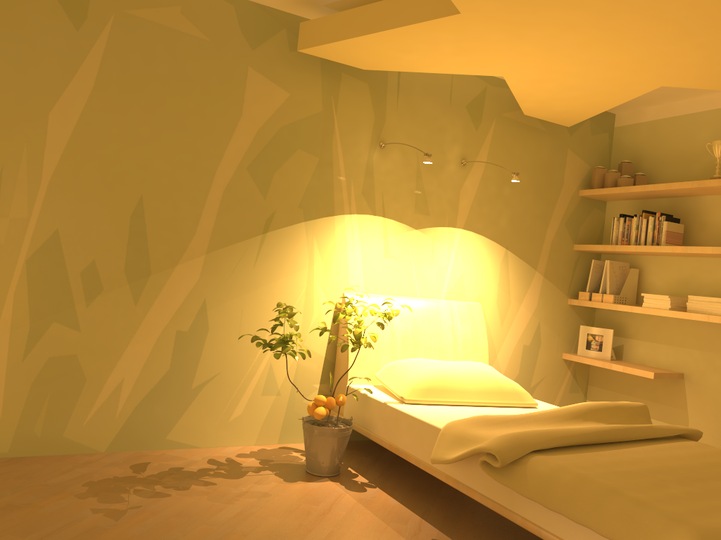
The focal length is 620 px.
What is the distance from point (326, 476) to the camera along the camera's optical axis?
306 cm

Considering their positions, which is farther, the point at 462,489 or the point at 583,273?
the point at 583,273

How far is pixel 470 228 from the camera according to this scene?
4.11m

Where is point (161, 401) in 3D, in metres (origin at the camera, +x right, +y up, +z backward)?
(-1.02, -0.67, -3.21)

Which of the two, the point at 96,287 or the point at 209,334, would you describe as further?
the point at 209,334

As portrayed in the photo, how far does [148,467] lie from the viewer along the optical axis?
2.94 metres

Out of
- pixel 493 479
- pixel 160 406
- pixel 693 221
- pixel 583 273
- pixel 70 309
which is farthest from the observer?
pixel 583 273

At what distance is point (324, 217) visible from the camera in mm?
3598

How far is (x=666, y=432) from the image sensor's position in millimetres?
2722

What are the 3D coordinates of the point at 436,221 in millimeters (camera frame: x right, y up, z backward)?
(487, 307, -3979)

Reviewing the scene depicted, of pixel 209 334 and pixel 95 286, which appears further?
pixel 209 334

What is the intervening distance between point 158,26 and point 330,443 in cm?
223

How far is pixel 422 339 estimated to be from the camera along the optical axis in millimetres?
3770

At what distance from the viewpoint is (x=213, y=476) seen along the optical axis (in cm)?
291

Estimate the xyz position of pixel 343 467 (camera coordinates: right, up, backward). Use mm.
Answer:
(-90, -1026, -3242)

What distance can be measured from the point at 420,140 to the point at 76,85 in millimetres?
1959

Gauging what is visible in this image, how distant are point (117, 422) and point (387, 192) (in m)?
1.97

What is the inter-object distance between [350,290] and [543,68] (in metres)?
1.61

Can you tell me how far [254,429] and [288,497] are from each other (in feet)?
2.53

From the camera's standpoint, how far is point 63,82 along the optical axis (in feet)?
9.59

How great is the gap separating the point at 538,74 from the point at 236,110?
5.28 ft

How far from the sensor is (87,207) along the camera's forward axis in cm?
300

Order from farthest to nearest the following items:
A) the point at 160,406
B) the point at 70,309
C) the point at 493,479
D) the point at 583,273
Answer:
the point at 583,273 > the point at 160,406 > the point at 70,309 > the point at 493,479
